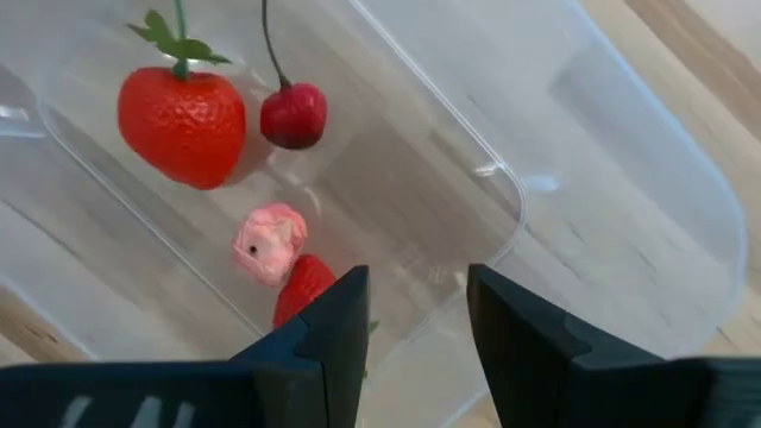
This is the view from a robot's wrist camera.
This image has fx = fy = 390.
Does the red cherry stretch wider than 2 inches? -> no
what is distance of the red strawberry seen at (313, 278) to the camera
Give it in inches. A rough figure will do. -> 6
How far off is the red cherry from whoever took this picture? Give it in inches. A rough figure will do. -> 6
